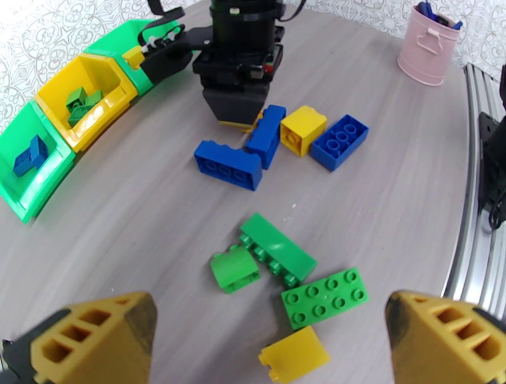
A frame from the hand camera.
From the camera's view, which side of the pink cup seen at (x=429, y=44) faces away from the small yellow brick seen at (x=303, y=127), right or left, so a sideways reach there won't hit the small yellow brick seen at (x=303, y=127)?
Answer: right
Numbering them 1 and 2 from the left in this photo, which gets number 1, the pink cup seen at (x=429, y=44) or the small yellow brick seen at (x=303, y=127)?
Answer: the small yellow brick
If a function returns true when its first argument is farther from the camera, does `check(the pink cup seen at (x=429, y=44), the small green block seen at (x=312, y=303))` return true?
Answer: yes
